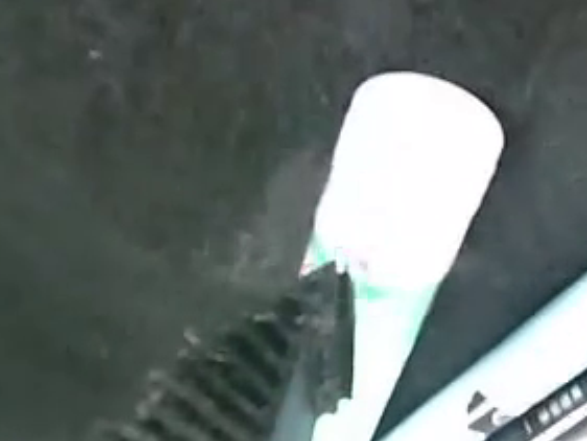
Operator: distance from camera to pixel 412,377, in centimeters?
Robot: It's 17.4 cm away.
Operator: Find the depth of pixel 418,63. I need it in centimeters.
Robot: Depth: 13.1 cm.
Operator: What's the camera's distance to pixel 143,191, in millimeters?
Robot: Looks like 153 mm.
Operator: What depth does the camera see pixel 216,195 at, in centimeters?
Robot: Roughly 15.2 cm from the viewpoint.
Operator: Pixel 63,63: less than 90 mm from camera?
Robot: No.
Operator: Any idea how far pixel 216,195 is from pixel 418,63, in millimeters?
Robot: Close to 40 mm.
